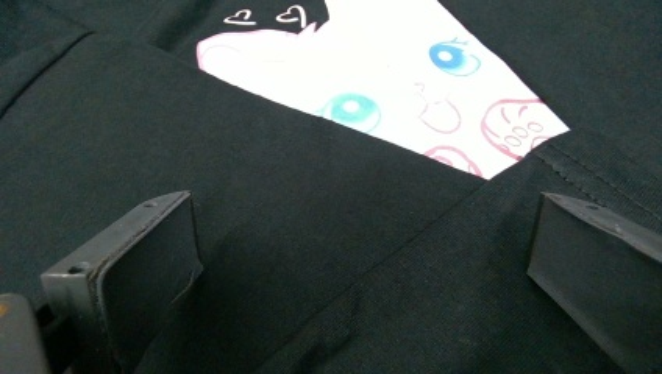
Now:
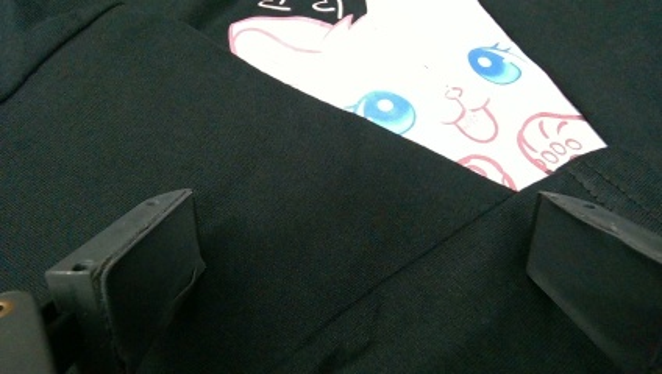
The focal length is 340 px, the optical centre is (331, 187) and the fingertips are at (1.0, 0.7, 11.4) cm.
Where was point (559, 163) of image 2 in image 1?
[522, 146]
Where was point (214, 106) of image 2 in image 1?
[188, 122]
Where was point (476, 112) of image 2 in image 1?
[440, 105]
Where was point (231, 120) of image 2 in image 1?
[205, 134]
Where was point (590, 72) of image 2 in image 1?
[546, 56]
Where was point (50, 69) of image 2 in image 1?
[26, 101]
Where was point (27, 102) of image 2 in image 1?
[5, 134]
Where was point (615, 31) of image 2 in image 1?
[569, 15]
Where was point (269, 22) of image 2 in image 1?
[235, 37]
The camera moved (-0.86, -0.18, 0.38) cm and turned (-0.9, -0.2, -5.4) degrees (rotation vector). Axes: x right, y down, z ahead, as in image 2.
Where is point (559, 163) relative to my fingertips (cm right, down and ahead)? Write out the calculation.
In image 1: (522, 146)
Lens distortion: small
With the camera's turn undone = (522, 146) rotated by (0.9, 0.2, 5.4) degrees = (527, 159)
Parallax in x = 527 - 559 = -32 px
Pixels from centre = 527 - 331 = 196 px
Depth = (focal length × move right - pixels from centre × move ahead) / parallax = (340 × (-0.86) - 196 × 0.38) / (-32) = (-292.4 - 74.48) / (-32) = -366.88 / (-32) = 11.5 cm
Right of the camera = (x - centre x) × depth / focal length = (559 - 331) × 11.5 / 340 = 7.7 cm
Down from the camera = (y - centre y) × depth / focal length = (163 - 187) × 11.5 / 340 = -0.8 cm
From the fingertips = (right, down, depth) - fingertips = (7.7, -0.8, 11.5) - (1.0, 0.7, 11.4) = (6.7, -1.5, 0.1) cm
Is that point where the fingertips would close? no
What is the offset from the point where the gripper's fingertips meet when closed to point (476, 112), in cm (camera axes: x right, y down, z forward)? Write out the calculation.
In image 1: (440, 105)
Lens distortion: small
With the camera's turn undone = (440, 105) rotated by (0.9, 0.2, 5.4) degrees = (449, 110)
Parallax in x = 449 - 476 = -27 px
Pixels from centre = 449 - 331 = 118 px
Depth = (focal length × move right - pixels from centre × move ahead) / parallax = (340 × (-0.86) - 118 × 0.38) / (-27) = (-292.4 - 44.84) / (-27) = -337.24 / (-27) = 12.5 cm
Right of the camera = (x - centre x) × depth / focal length = (476 - 331) × 12.5 / 340 = 5.3 cm
Down from the camera = (y - centre y) × depth / focal length = (112 - 187) × 12.5 / 340 = -2.8 cm
From the fingertips = (right, down, depth) - fingertips = (5.3, -2.8, 12.5) - (1.0, 0.7, 11.4) = (4.3, -3.5, 1.1) cm
Is that point where the fingertips would close? no
